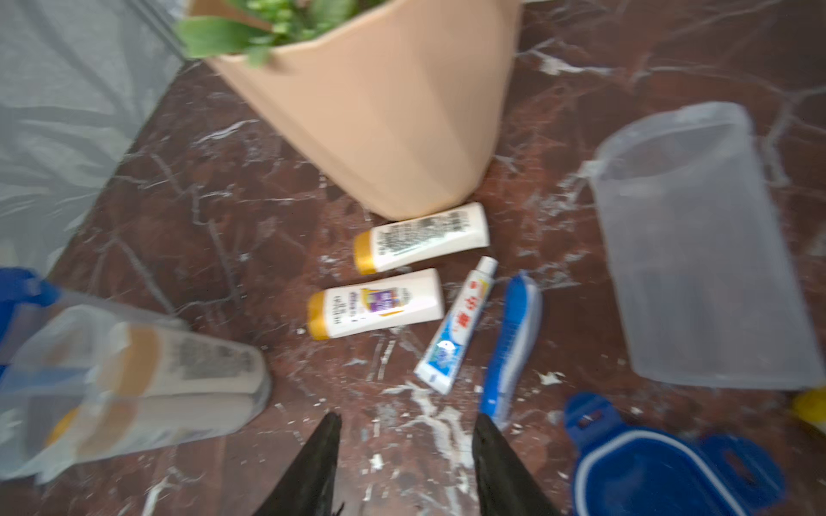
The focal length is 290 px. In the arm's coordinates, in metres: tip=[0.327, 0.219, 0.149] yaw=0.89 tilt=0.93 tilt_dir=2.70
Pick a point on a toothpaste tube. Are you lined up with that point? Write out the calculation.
Toothpaste tube: pixel (456, 326)
Going straight down, the gripper lands at: (462, 411)
Gap right in the image ≈ 0.002 m
Gap up in the image ≈ 0.057 m
Image right, in the arm's axes = (cos(yaw), sin(yaw)) = (cos(0.89), sin(0.89)) = (0.629, 0.777)
Image up, in the arm's axes = (-sin(yaw), cos(yaw)) = (-0.777, 0.629)
Move = gap right × image right + gap up × image up = 0.002 × (0.629, 0.777) + 0.057 × (-0.777, 0.629) = (-0.043, 0.037) m
New position = tip + move = (0.327, 0.219) + (-0.043, 0.037) = (0.284, 0.256) m
Distance to move = √((-0.043)² + 0.037²) = 0.057 m
Lined up (within 0.02 m)? 0.057 ≥ 0.02, so no
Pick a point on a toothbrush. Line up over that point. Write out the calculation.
Toothbrush: pixel (514, 339)
Going straight down, the gripper lands at: (462, 411)
Gap right in the image ≈ 0.043 m
Gap up in the image ≈ 0.045 m
Image right, in the arm's axes = (cos(yaw), sin(yaw)) = (cos(0.89), sin(0.89)) = (0.629, 0.777)
Image up, in the arm's axes = (-sin(yaw), cos(yaw)) = (-0.777, 0.629)
Move = gap right × image right + gap up × image up = 0.043 × (0.629, 0.777) + 0.045 × (-0.777, 0.629) = (-0.008, 0.062) m
New position = tip + move = (0.327, 0.219) + (-0.008, 0.062) = (0.319, 0.281) m
Distance to move = √((-0.008)² + 0.062²) = 0.063 m
Lined up before the move (within 0.02 m)? 0.063 ≥ 0.02, so no
